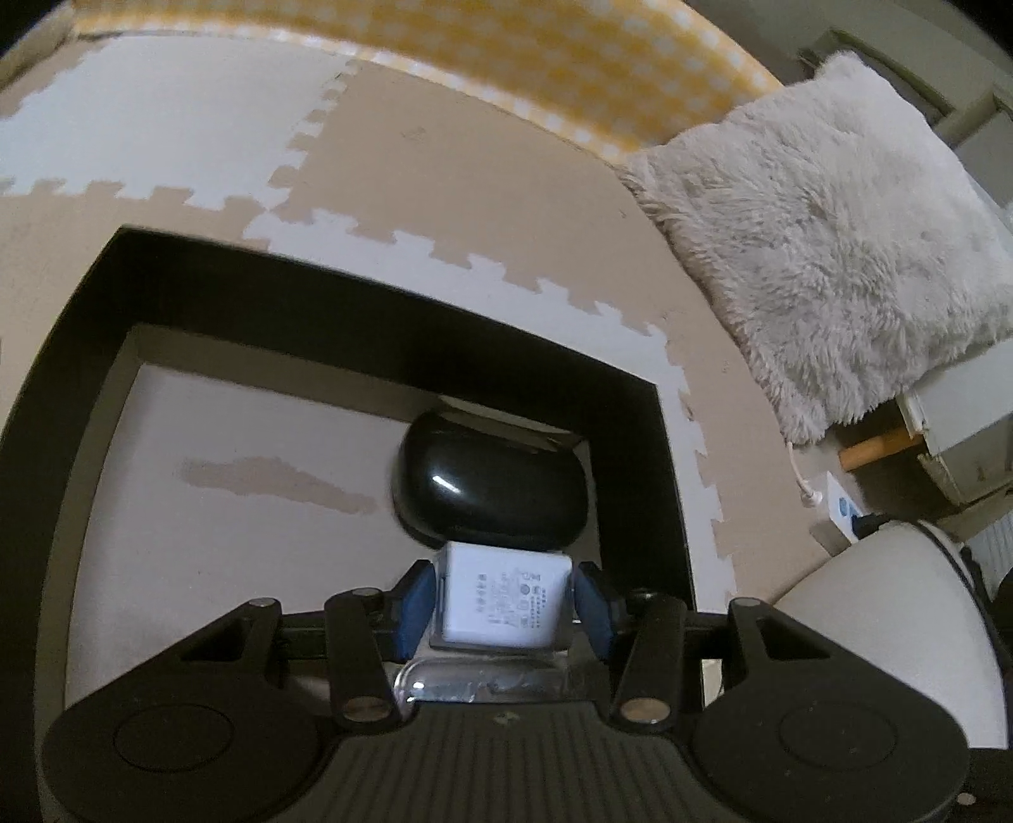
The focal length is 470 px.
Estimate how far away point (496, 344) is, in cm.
15.5
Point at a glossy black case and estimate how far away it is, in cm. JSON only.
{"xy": [491, 491], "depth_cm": 16.6}
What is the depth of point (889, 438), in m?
0.42
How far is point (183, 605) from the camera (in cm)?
12.1
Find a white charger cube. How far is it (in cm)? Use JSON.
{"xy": [501, 602], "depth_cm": 15.1}
